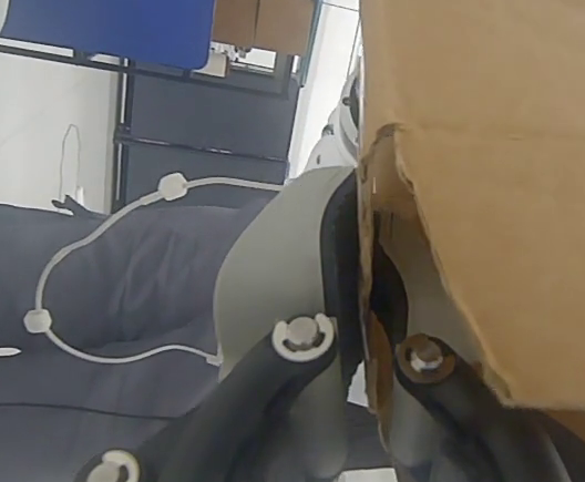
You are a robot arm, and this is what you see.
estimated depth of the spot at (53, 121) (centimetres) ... 317.5
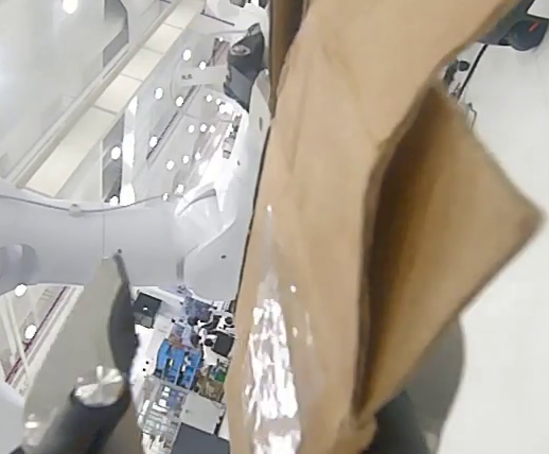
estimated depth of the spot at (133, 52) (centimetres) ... 661.4
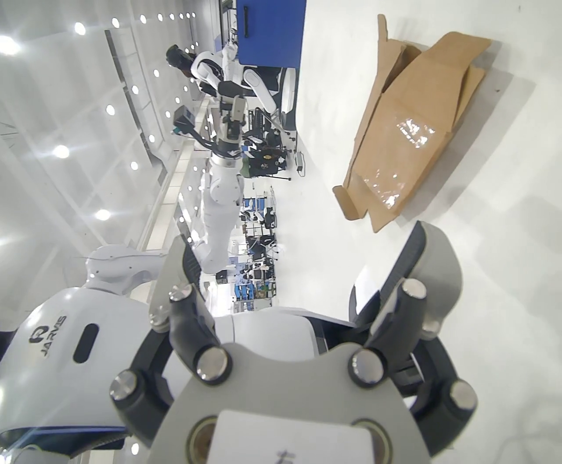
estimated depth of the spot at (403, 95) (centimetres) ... 17.4
